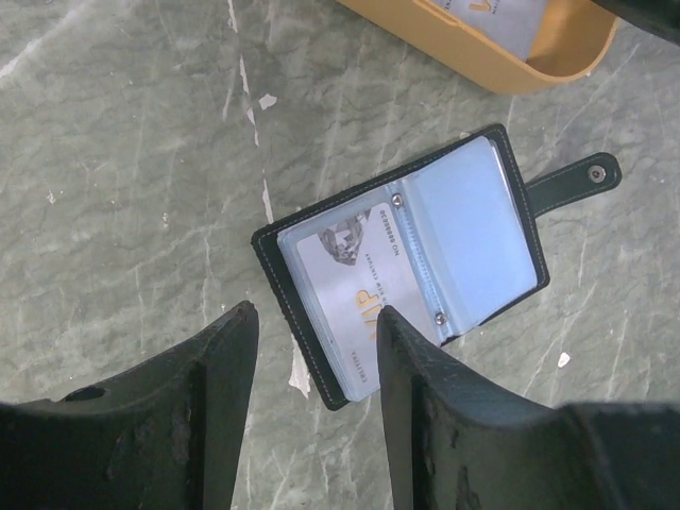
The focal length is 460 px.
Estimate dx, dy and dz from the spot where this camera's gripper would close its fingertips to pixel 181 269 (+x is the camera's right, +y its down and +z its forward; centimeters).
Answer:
(-6.7, -1.2, 6.6)

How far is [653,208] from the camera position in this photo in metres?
0.313

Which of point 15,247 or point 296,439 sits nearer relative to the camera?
point 15,247

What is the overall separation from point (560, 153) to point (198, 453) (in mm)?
274

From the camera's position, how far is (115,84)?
199 millimetres

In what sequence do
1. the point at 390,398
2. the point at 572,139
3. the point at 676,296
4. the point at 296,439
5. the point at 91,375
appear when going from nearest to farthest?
the point at 390,398, the point at 91,375, the point at 296,439, the point at 572,139, the point at 676,296

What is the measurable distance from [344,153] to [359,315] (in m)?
0.083

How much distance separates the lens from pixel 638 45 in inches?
11.57

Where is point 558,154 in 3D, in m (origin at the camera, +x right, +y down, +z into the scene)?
(0.134, -0.062, 0.282)

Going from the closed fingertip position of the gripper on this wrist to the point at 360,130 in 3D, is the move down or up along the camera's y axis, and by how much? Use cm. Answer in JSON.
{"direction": "up", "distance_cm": 8.3}

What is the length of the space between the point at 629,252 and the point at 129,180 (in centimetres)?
31.0

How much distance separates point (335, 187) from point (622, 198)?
0.656 feet

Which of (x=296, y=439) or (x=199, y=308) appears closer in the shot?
(x=199, y=308)

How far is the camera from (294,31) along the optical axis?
0.222m

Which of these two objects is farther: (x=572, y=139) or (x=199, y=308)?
(x=572, y=139)

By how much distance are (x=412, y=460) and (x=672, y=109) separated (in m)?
0.338

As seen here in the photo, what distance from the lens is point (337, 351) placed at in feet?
0.754

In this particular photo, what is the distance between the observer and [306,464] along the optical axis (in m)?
0.247

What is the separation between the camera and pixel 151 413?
6.4 centimetres

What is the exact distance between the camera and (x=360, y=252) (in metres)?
0.231

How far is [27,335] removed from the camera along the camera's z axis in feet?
0.645

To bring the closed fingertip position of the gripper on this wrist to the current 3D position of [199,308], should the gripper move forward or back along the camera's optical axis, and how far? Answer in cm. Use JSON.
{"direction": "forward", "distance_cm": 7.1}

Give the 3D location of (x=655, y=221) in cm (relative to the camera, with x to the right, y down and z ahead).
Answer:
(21.6, -2.3, 31.4)

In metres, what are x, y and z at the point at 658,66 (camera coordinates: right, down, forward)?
(0.210, -0.124, 0.302)

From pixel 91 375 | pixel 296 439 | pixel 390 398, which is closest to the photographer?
pixel 390 398

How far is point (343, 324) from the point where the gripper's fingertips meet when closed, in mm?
82

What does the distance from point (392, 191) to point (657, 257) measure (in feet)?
0.700
